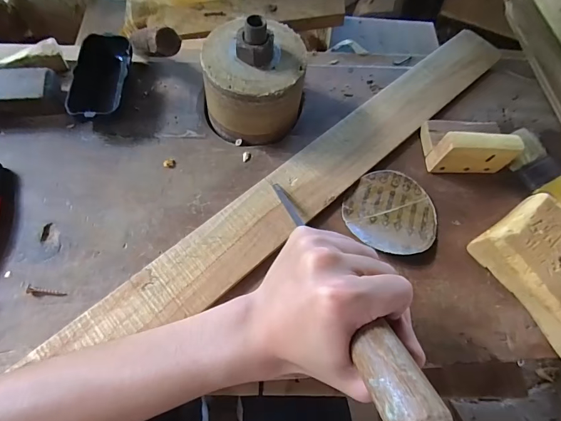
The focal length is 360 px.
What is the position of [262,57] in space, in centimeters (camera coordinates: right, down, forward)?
(-1.6, -13.8, 32.5)

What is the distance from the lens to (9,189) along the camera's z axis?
328 millimetres

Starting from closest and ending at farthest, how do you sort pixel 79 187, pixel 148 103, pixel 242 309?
pixel 242 309 → pixel 79 187 → pixel 148 103

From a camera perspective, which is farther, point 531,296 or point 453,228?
point 453,228

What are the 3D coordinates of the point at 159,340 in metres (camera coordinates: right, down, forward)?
(-0.080, 0.085, 0.233)

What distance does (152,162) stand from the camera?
0.360 m

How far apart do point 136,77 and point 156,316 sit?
271 millimetres

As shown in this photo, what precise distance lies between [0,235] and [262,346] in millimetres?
258

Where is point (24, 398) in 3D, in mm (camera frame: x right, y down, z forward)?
(-147, 108, 201)

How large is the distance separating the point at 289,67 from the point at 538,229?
0.267m

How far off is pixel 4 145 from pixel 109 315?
213 millimetres

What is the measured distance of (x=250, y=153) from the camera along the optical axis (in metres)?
0.376

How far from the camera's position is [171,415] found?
1.646ft

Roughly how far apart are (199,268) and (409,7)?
70.36 inches

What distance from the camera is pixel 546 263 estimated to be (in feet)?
1.025

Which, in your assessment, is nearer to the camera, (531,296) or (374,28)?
(531,296)

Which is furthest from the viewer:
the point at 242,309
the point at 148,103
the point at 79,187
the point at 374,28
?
the point at 374,28

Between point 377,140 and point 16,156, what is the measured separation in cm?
36.7

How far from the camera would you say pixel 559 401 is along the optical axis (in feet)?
3.302

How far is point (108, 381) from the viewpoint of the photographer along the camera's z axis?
20.8cm

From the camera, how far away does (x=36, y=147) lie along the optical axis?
1.160ft

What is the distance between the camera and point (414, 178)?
38.3 cm

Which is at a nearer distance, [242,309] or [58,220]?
[242,309]
